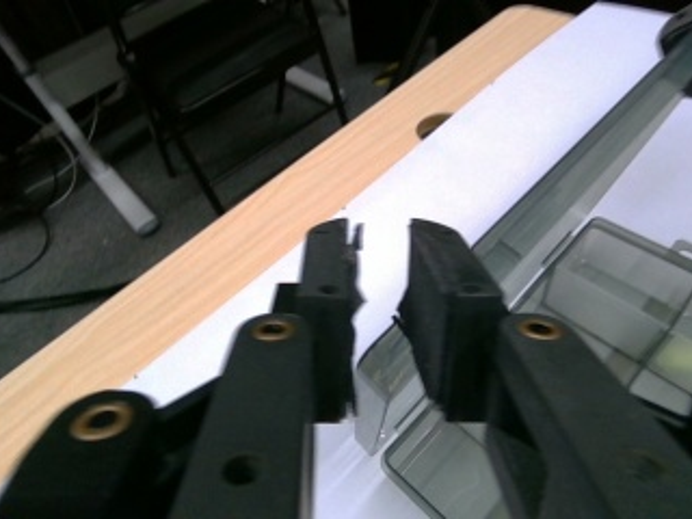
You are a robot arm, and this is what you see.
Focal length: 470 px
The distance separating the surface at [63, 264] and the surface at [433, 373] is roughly 1.52 metres.
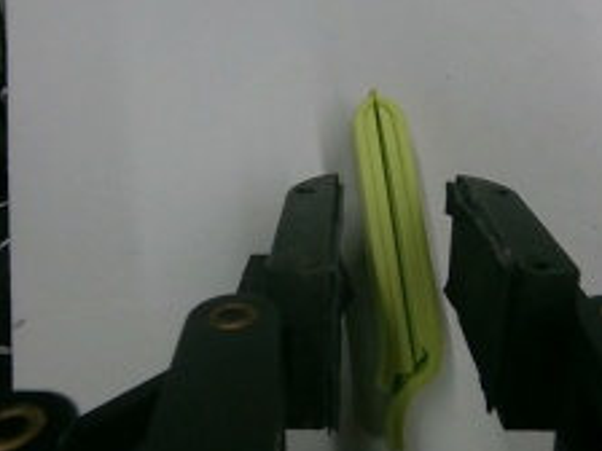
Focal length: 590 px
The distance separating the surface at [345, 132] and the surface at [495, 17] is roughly 0.05 metres.
